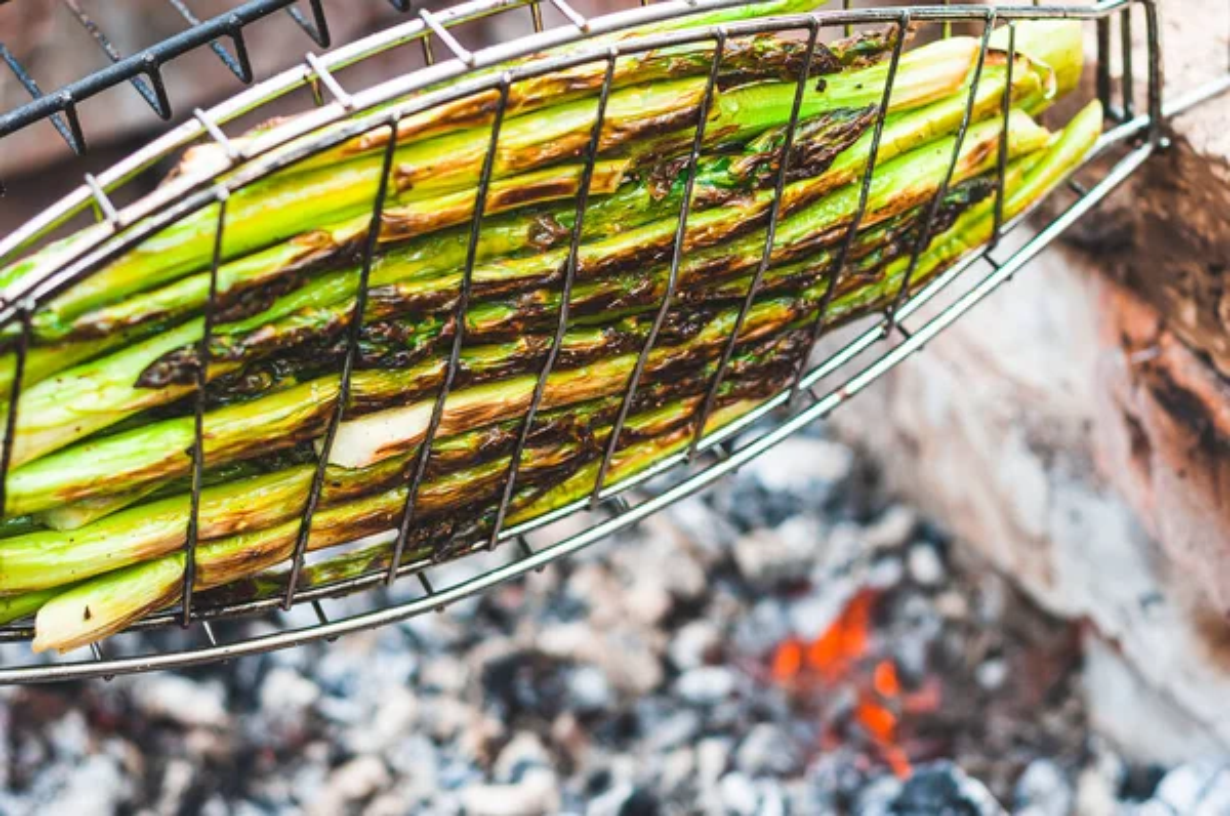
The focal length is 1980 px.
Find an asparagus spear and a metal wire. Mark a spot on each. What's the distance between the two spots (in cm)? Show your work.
Asparagus spear: pixel (622, 249), depth ~ 39.6 cm
Metal wire: pixel (458, 333), depth ~ 38.5 cm
Gap in the image plane ~ 3.6 cm
Depth gap = 39.6 - 38.5 = 1.1 cm
Total distance = sqrt(gap in the image plane**2 + depth gap**2) = sqrt(3.6**2 + 1.1**2) = 3.8 cm
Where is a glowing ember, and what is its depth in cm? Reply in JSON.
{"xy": [855, 677], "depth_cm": 61.4}
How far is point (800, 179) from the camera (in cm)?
41.0
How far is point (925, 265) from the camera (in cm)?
45.0
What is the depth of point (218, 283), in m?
0.36
